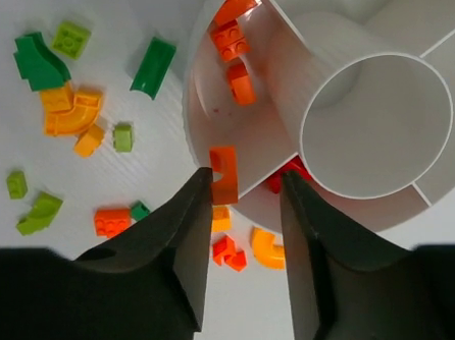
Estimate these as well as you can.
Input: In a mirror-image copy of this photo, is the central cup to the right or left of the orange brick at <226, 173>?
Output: Left
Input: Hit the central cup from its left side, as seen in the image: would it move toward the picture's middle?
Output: No
